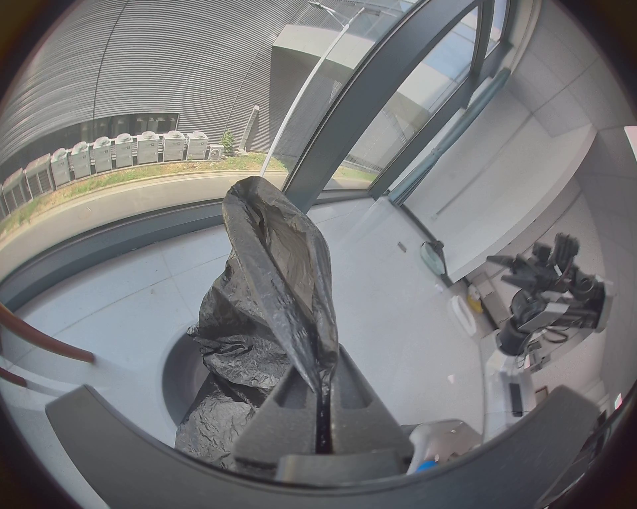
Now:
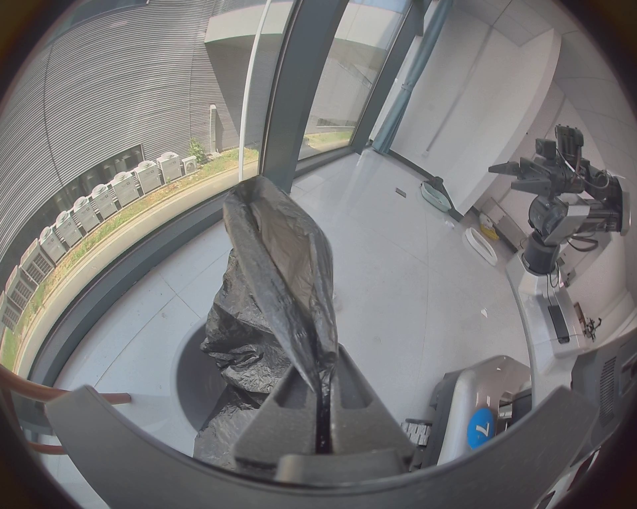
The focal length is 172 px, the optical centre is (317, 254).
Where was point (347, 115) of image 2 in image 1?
[376, 161]
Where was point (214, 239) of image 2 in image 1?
[222, 237]
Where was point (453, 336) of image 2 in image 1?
[415, 393]
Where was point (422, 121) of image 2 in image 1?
[440, 186]
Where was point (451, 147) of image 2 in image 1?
[459, 216]
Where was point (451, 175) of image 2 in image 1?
[452, 242]
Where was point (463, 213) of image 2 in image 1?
[454, 280]
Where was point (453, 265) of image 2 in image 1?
[431, 327]
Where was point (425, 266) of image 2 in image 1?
[406, 322]
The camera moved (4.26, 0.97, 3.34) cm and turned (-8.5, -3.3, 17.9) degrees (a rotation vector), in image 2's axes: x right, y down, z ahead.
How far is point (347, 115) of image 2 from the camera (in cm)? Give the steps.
Match in image 1: (376, 161)
Lens distortion: too large to triangulate
Depth by eye ≈ 131.3 cm
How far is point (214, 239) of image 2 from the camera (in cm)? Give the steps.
Match in image 1: (222, 237)
Lens distortion: too large to triangulate
Depth by eye ≈ 57.5 cm
